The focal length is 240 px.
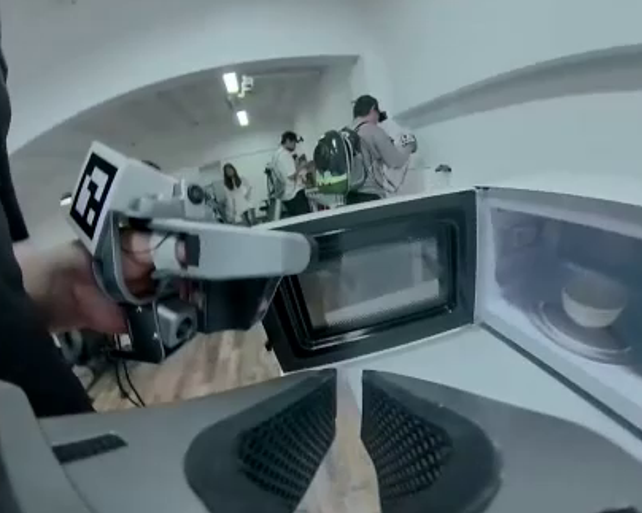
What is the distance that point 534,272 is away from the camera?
0.37 meters

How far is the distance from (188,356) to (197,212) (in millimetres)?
2057

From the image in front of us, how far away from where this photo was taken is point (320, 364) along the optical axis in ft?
1.25

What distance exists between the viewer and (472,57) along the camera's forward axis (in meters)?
1.01

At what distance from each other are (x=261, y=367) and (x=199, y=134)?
4.47 m

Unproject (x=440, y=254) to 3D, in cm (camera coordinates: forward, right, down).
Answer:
(34.2, 18.5, -0.3)

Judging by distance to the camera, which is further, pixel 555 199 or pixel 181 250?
pixel 555 199

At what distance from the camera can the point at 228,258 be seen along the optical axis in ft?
0.49

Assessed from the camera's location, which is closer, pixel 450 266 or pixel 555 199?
pixel 555 199

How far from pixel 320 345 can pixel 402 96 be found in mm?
2232

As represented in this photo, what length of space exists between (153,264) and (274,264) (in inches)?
3.73

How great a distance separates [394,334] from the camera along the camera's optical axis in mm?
373

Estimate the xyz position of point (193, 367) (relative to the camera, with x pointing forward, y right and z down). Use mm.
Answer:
(1646, -980, 826)

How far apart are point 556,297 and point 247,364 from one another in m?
1.70

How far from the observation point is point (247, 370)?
58.75 inches

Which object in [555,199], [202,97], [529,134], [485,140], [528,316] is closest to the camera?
[555,199]

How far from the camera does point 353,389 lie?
34.0cm

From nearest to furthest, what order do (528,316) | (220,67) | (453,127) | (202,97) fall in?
(528,316)
(453,127)
(220,67)
(202,97)

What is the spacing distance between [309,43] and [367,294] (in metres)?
2.42

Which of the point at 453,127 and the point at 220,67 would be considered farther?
the point at 220,67

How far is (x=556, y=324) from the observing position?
0.814 ft

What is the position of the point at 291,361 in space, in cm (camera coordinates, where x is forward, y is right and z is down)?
(37.6, -5.1, 17.1)

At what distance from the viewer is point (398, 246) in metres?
0.34
